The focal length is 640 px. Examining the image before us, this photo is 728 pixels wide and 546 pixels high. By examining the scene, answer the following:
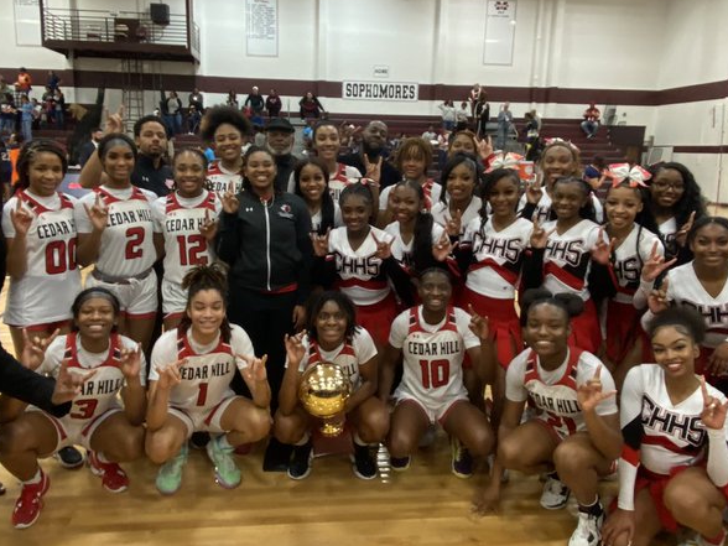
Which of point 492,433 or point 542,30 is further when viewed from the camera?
point 542,30

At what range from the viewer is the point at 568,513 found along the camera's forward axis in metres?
3.18

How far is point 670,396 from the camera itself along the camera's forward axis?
2.78m

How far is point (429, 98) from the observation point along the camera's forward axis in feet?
71.3

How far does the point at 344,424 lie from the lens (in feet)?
11.9

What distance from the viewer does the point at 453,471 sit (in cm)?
356

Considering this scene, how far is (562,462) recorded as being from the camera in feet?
9.47

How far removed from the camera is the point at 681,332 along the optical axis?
8.61 ft

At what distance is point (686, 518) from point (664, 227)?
68.6 inches

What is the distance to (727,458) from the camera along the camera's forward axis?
2.67m

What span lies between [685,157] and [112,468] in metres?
22.7

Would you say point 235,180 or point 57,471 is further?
point 235,180

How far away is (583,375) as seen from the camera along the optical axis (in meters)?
2.94

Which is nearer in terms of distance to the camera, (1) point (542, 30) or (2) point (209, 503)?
(2) point (209, 503)

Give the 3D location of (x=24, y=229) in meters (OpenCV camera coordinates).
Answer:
(-1.65, -0.21, 3.07)

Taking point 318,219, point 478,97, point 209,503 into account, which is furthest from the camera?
point 478,97

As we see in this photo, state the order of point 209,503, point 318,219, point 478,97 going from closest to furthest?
point 209,503 < point 318,219 < point 478,97

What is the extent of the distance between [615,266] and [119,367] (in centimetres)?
273

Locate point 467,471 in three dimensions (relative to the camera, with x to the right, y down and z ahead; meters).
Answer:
(0.56, 1.07, 3.52)

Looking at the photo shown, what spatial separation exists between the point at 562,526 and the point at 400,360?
1.23 m

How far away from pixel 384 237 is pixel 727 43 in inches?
809

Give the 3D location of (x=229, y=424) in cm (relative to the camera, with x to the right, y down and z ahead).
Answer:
(-69, 77, 329)

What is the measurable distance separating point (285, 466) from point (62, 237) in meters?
1.70
